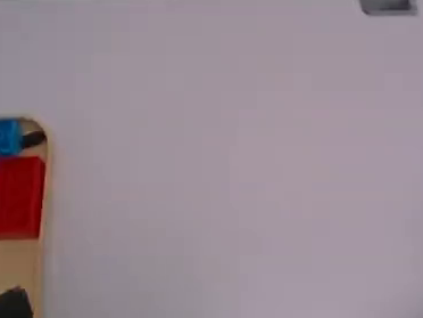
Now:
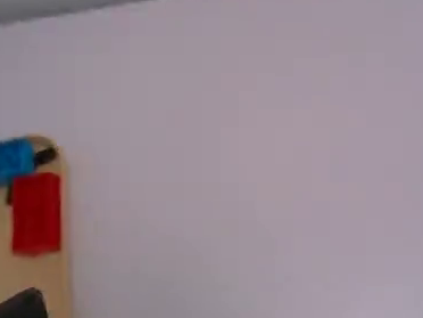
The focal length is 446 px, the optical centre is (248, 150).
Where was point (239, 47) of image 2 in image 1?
[241, 56]
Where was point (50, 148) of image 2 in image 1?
[39, 132]
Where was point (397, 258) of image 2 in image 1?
[370, 284]
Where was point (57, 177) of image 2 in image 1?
[43, 162]
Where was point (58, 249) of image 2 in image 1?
[37, 235]
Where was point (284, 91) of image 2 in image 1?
[280, 106]
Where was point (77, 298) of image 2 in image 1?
[49, 287]
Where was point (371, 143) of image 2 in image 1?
[358, 168]
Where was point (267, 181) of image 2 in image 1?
[254, 193]
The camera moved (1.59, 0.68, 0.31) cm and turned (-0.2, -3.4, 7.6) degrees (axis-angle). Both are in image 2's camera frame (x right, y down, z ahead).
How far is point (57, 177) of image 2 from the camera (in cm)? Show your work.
Same point in image 1: (43, 162)
Lens distortion: small
Corrected for the turn = (43, 162) rotated by (0.2, 3.4, -7.6) degrees = (77, 185)
Parallax in x = 77 − 57 = 20 px
Pixels from centre = 77 − 248 = -171 px
Depth = (focal length × move right − pixels from centre × move ahead) / parallax = (446 × 1.59 − (-171) × 0.31) / 20 = (709.14 − (-53.01)) / 20 = 762.15 / 20 = 38.1 cm
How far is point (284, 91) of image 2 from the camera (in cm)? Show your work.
Same point in image 1: (280, 106)
Lens distortion: small
Corrected for the turn = (280, 106) rotated by (0.2, 3.4, -7.6) degrees = (300, 99)
Parallax in x = 300 − 284 = 16 px
Pixels from centre = 300 − 248 = 52 px
Depth = (focal length × move right − pixels from centre × move ahead) / parallax = (446 × 1.59 − 52 × 0.31) / 16 = (709.14 − 16.12) / 16 = 693.02 / 16 = 43.3 cm
